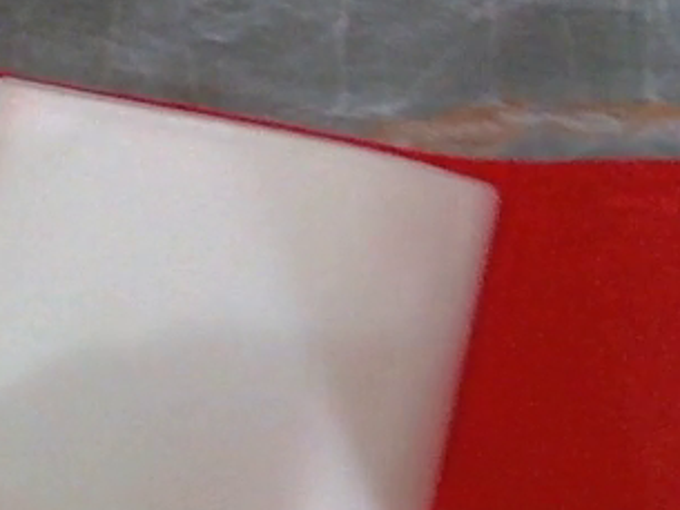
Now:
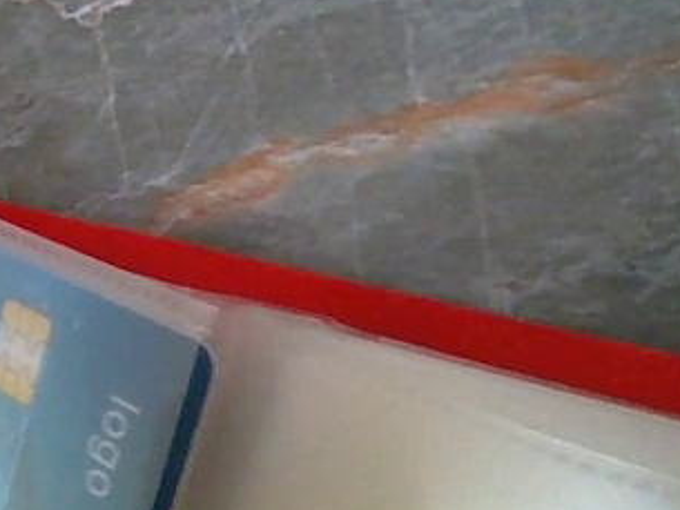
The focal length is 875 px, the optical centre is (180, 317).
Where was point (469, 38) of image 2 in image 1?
out of view
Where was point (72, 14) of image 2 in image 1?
out of view
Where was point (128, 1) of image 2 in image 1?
out of view
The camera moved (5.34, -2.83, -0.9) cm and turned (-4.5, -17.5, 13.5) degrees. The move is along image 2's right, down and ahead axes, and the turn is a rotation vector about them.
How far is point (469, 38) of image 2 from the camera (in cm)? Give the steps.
Match in image 1: out of view, so can't triangulate
Estimated depth ≈ 9.0 cm
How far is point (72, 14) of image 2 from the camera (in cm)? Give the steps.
Match in image 1: out of view, so can't triangulate
Estimated depth ≈ 11.6 cm
